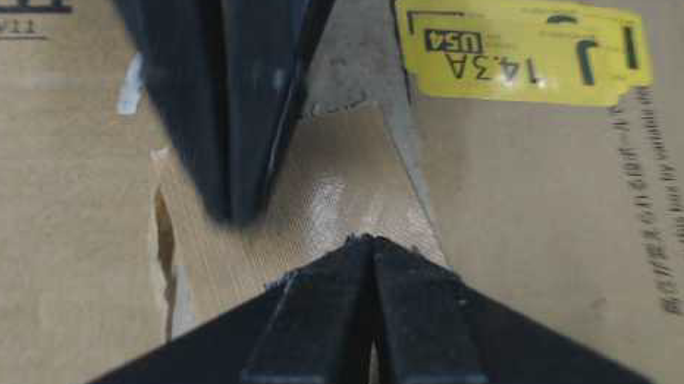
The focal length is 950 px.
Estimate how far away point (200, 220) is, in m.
0.18
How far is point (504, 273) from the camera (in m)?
0.19
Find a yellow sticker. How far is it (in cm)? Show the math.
Location: (473, 43)
Edge pixels: (401, 39), (647, 56)
Span in pixels = sqrt((647 - 401)^2 + (56 - 39)^2) = 247 px
Physical span ≈ 6.0 cm
Depth = focal length * physical span / span in pixels = 950 * 6.0 / 247 = 23.1 cm
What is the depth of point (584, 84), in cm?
22.0
